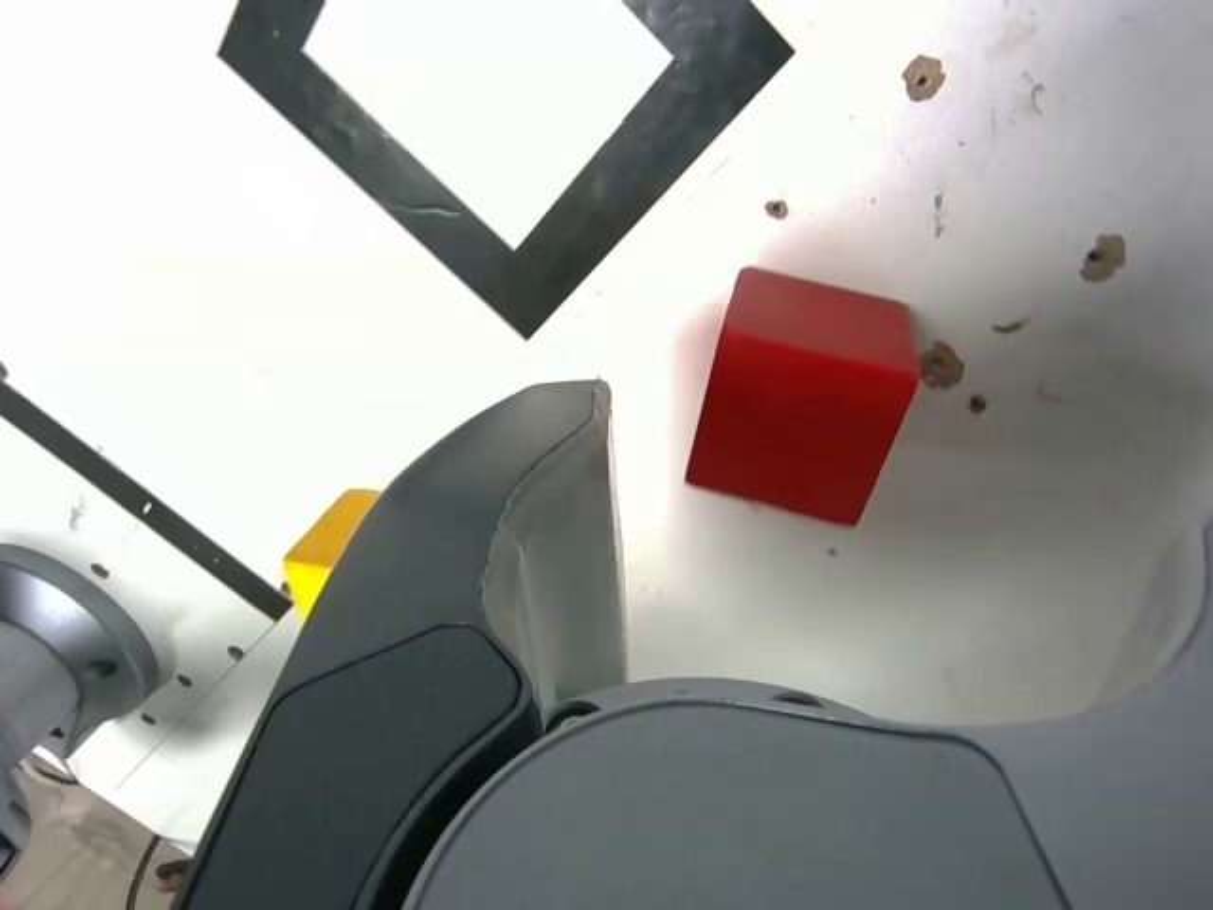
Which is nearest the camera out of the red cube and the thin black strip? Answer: red cube
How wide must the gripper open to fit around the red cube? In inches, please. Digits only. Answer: 1.5
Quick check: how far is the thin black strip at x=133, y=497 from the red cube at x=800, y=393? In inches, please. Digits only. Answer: 10.7
